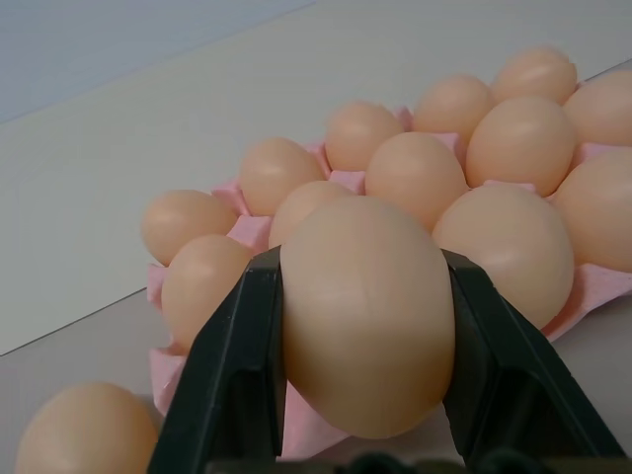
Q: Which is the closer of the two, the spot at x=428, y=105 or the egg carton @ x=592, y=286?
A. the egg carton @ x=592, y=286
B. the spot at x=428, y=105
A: A.
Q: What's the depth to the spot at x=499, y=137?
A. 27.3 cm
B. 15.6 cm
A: B.
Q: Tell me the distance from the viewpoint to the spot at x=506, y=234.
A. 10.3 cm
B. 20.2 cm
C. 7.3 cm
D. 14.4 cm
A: A.
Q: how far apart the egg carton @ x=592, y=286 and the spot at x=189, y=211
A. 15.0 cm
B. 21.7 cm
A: A.
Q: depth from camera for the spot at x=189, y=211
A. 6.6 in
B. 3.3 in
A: A.
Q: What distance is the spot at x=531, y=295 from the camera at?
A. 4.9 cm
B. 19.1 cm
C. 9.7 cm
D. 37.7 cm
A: C.
